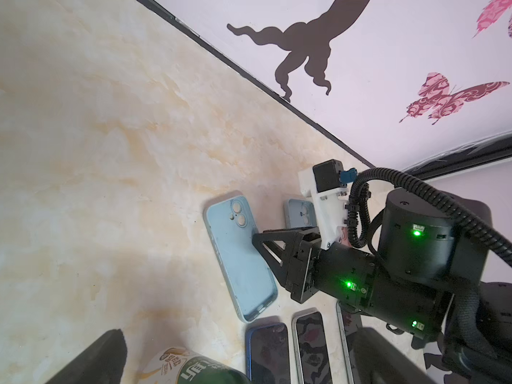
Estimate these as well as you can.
What about the blue phone case near [230, 226], within 10 cm of the jaw tips? True or false?
False.
